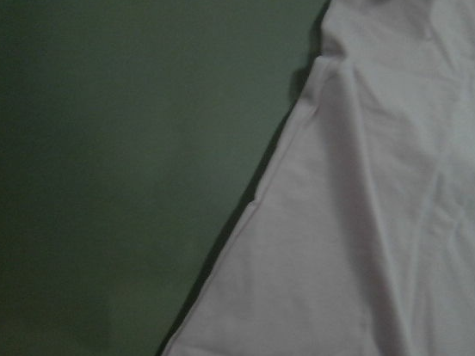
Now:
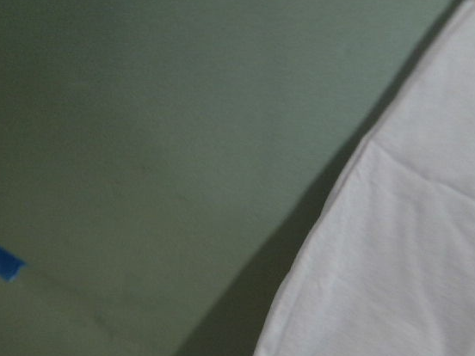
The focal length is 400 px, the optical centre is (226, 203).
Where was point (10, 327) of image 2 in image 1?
out of view
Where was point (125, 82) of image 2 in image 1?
out of view
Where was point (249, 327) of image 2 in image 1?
out of view
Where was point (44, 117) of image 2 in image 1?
out of view
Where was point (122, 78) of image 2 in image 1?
out of view
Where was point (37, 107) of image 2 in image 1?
out of view
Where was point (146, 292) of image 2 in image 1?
out of view
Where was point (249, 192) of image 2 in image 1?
out of view
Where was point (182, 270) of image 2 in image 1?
out of view
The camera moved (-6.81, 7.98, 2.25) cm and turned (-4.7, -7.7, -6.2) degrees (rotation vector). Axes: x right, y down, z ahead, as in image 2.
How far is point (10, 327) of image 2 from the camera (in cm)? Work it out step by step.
In image 1: out of view, so can't triangulate
Depth ≈ 16.2 cm
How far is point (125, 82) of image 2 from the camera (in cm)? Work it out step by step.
In image 1: out of view, so can't triangulate
Depth ≈ 16.6 cm
